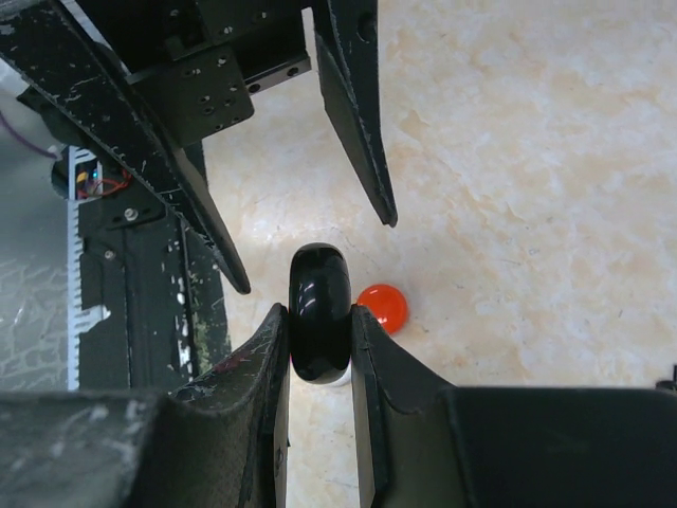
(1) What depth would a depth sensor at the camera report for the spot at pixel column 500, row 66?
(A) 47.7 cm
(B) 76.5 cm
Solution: A
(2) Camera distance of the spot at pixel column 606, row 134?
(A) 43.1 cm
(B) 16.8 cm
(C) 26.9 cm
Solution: A
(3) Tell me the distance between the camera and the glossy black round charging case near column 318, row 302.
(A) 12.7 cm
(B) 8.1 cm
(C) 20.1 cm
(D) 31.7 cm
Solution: A
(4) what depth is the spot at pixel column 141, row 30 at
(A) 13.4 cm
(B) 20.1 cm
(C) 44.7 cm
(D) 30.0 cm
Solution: A
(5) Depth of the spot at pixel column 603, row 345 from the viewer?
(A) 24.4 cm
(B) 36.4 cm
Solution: B
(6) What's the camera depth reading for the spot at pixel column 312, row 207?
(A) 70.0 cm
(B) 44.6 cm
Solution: B
